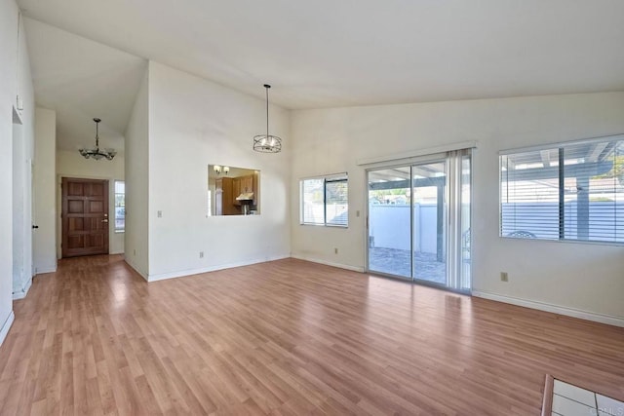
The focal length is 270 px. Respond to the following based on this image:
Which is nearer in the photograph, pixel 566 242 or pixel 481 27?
pixel 481 27

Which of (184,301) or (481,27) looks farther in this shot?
(184,301)

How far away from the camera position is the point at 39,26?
12.1 ft

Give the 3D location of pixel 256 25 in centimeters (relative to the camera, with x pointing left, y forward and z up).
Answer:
(61, 306, 203)

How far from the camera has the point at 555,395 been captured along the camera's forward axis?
185cm

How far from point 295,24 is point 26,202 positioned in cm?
489

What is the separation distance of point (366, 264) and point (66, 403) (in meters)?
4.44

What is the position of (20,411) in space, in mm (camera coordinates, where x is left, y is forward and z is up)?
(1791, 1689, -1254)

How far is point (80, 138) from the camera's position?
23.9ft

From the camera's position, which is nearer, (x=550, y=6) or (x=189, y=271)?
(x=550, y=6)

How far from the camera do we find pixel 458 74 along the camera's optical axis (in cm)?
310

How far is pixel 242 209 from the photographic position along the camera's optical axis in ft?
20.5

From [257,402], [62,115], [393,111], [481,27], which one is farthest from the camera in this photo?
[62,115]

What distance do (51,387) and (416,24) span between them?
155 inches

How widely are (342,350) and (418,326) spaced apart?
985 millimetres

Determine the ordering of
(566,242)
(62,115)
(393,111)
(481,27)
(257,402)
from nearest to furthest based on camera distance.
(257,402), (481,27), (566,242), (393,111), (62,115)

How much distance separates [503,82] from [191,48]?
4117 millimetres

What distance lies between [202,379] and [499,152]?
423cm

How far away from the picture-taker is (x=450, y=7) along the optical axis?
6.70 feet

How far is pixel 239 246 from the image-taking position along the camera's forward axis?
5.92 m

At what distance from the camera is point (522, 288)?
3523mm

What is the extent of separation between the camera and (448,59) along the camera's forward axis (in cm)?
280

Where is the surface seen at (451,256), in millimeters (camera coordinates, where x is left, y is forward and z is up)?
(-2100, 4121, -732)
